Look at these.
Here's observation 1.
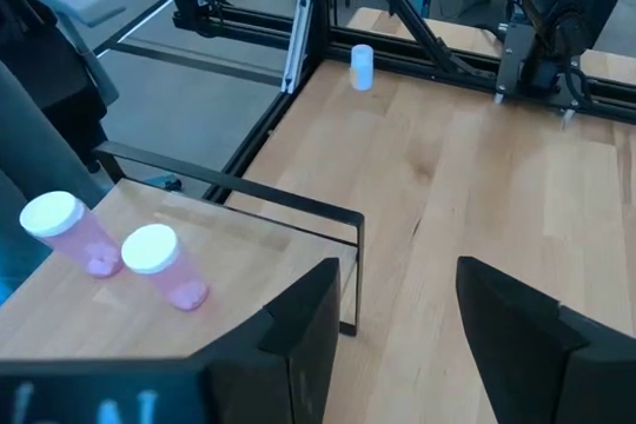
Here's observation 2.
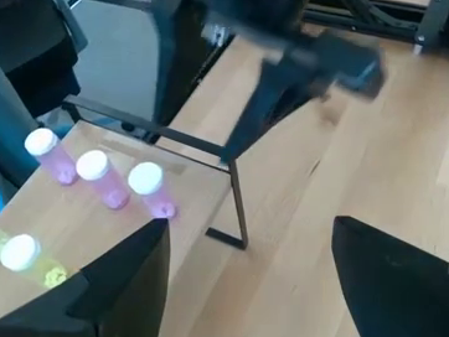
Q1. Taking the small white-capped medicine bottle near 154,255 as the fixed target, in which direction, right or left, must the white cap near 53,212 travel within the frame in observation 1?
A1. Right

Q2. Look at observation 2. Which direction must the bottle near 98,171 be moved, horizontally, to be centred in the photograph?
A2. Right

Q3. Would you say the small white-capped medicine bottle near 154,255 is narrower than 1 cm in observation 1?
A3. No

